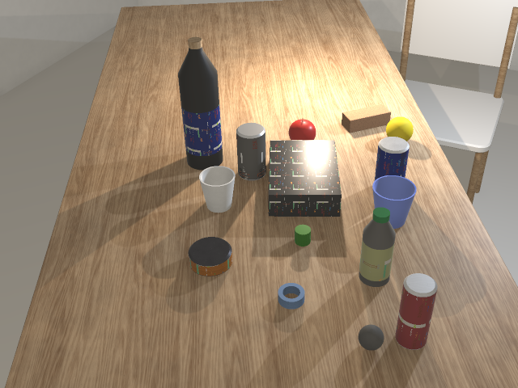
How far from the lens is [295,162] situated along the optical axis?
1.441m

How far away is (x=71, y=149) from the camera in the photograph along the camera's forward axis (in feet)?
10.253

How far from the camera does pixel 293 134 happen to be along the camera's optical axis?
157.4 centimetres

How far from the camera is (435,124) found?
7.694 ft

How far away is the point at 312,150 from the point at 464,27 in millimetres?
1256

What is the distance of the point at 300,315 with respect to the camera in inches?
45.14

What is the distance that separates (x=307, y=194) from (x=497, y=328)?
454mm

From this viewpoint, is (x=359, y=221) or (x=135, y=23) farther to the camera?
(x=135, y=23)

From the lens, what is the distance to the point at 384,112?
65.28 inches

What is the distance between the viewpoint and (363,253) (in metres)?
1.177

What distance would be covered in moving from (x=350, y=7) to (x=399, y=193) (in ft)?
4.043

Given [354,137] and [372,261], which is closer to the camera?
[372,261]

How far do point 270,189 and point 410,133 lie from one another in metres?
0.430

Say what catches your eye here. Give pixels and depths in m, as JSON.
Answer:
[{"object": "ball", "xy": [371, 337], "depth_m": 1.054}, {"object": "can", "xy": [415, 310], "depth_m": 1.020}]

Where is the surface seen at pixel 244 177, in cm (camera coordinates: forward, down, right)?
(148.5, -3.9, -3.5)

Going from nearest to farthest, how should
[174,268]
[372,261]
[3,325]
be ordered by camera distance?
[372,261] → [174,268] → [3,325]

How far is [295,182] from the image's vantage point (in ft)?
4.528

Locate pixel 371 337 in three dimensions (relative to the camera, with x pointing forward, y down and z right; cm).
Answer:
(105.4, 23.7, 18.6)
